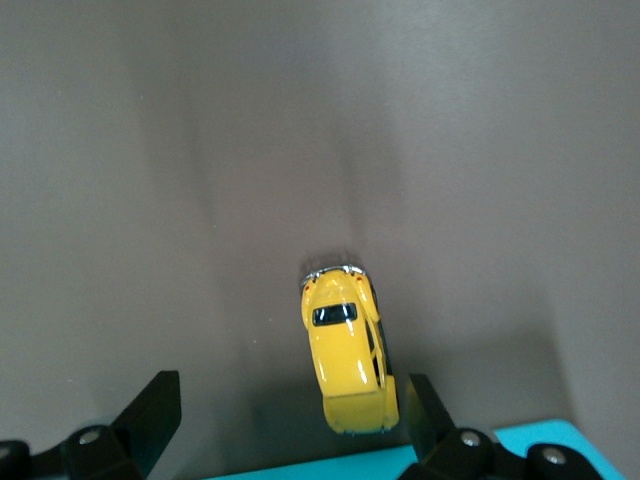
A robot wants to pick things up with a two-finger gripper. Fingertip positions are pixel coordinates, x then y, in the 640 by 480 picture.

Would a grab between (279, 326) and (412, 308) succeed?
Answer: Yes

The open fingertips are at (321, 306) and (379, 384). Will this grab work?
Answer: No

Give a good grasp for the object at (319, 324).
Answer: [[304, 353], [399, 337]]

